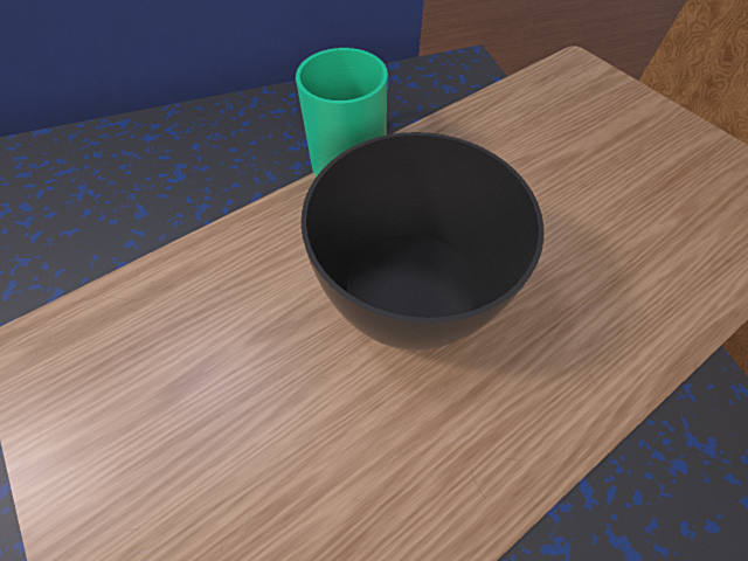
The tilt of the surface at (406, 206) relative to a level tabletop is 73°.
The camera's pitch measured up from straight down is 30°.
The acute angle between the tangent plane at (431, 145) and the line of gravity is 2°.
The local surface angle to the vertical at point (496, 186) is 5°.
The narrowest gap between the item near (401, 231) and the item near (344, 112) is 3.9 cm.
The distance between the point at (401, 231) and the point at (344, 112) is 10.4 cm.
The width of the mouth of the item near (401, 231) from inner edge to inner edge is 13.8 cm.
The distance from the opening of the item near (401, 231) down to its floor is 8.7 cm.
